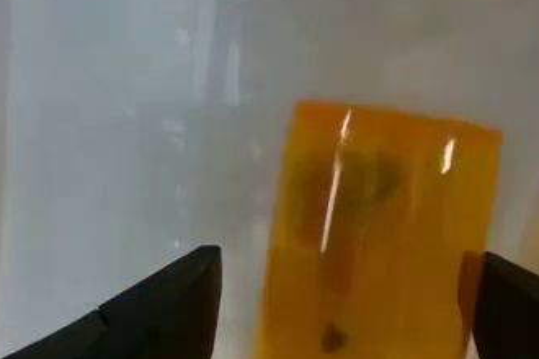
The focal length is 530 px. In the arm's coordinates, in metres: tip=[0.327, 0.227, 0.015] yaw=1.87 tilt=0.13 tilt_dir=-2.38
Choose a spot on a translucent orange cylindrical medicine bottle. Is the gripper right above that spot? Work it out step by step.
Translucent orange cylindrical medicine bottle: at (366, 291)
Spot straight below the gripper: (346, 275)
Gap right in the image ≈ 0.003 m
Gap up in the image ≈ 0.001 m
Image right, in the arm's axes = (cos(yaw), sin(yaw)) = (cos(1.87), sin(1.87)) = (-0.295, 0.956)
Image up, in the arm's axes = (-sin(yaw), cos(yaw)) = (-0.956, -0.295)
Move = gap right × image right + gap up × image up = 0.003 × (-0.295, 0.956) + 0.001 × (-0.956, -0.295) = (-0.002, 0.003) m
New position = tip + move = (0.327, 0.227) + (-0.002, 0.003) = (0.325, 0.230) m
Length of the move = √((-0.002)² + 0.003²) = 0.004 m
Lined up (within 0.02 m)? 0.004 < 0.02, so yes
